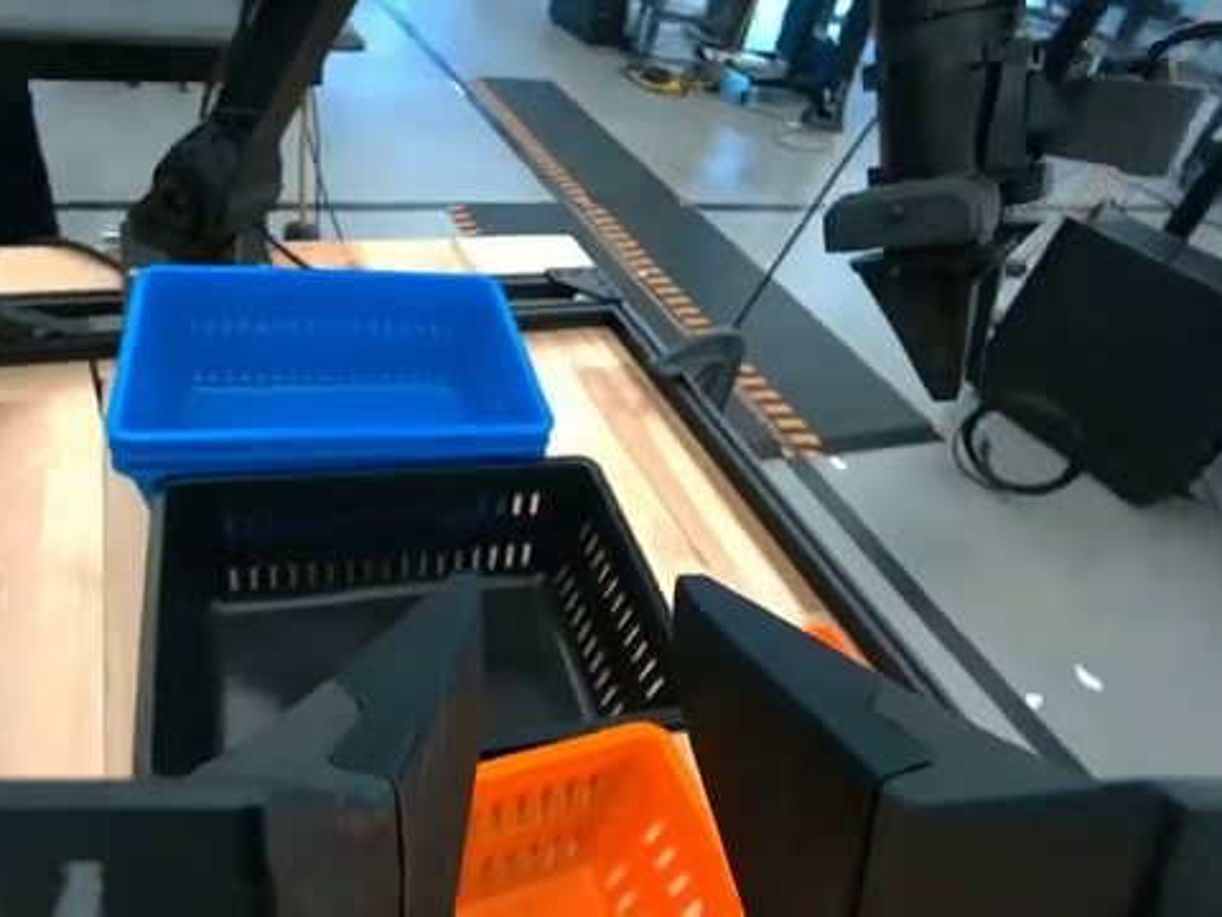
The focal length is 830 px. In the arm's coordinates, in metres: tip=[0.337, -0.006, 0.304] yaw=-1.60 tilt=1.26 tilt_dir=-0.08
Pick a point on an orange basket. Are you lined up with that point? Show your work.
Orange basket: pixel (594, 841)
Going straight down, the gripper lands: below the image
Gap right in the image ≈ 0.035 m
Gap up in the image ≈ 0.045 m
Image right, in the arm's axes = (cos(yaw), sin(yaw)) = (cos(-1.60), sin(-1.60)) = (-0.029, -1.000)
Image up, in the arm's axes = (-sin(yaw), cos(yaw)) = (1.000, -0.029)
Move = gap right × image right + gap up × image up = 0.035 × (-0.029, -1.000) + 0.045 × (1.000, -0.029) = (0.044, -0.036) m
Target = tip + move = (0.337, -0.006) + (0.044, -0.036) = (0.381, -0.042) m
Distance to move = √(0.044² + (-0.036)²) = 0.057 m
Lined up (within 0.02 m)? 0.057 ≥ 0.02, so no
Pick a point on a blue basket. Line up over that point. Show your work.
Blue basket: pixel (294, 370)
Going straight down, the gripper lands: below the image
Gap right in the image ≈ -0.094 m
Gap up in the image ≈ 0.257 m
Image right, in the arm's axes = (cos(yaw), sin(yaw)) = (cos(-1.60), sin(-1.60)) = (-0.029, -1.000)
Image up, in the arm's axes = (-sin(yaw), cos(yaw)) = (1.000, -0.029)
Move = gap right × image right + gap up × image up = -0.094 × (-0.029, -1.000) + 0.257 × (1.000, -0.029) = (0.260, 0.087) m
Target = tip + move = (0.337, -0.006) + (0.260, 0.087) = (0.597, 0.081) m
Distance to move = √(0.260² + 0.087²) = 0.274 m
Lined up to begin with (within 0.02 m)? 0.274 ≥ 0.02, so no
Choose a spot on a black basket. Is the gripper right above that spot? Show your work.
Black basket: pixel (299, 559)
Going straight down, the gripper lands: below the image
Gap right in the image ≈ -0.069 m
Gap up in the image ≈ 0.144 m
Image right, in the arm's axes = (cos(yaw), sin(yaw)) = (cos(-1.60), sin(-1.60)) = (-0.029, -1.000)
Image up, in the arm's axes = (-sin(yaw), cos(yaw)) = (1.000, -0.029)
Move = gap right × image right + gap up × image up = -0.069 × (-0.029, -1.000) + 0.144 × (1.000, -0.029) = (0.146, 0.065) m
Target = tip + move = (0.337, -0.006) + (0.146, 0.065) = (0.483, 0.059) m
Distance to move = √(0.146² + 0.065²) = 0.160 m
Lined up (within 0.02 m)? 0.160 ≥ 0.02, so no
